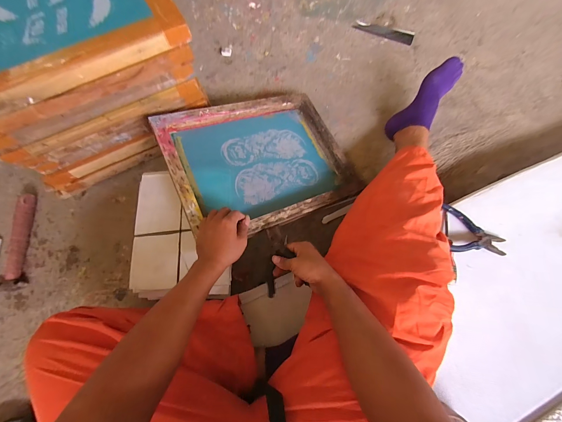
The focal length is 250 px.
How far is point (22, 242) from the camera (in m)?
0.694
